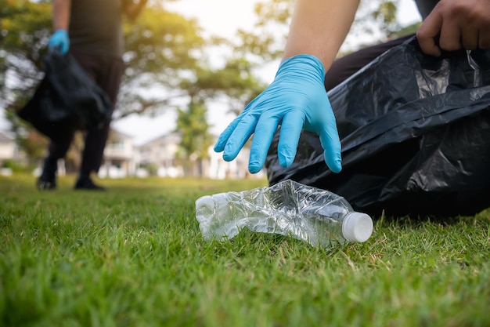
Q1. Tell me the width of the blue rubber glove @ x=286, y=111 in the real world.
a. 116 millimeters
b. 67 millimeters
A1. a.

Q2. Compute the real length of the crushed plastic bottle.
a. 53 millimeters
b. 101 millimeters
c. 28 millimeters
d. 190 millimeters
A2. d.

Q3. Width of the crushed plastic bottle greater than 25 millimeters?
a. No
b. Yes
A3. b.

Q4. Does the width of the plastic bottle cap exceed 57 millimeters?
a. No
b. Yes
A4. a.

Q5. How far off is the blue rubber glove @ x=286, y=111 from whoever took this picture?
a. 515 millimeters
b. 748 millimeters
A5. a.

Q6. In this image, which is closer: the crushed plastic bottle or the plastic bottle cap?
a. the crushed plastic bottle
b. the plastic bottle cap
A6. b.

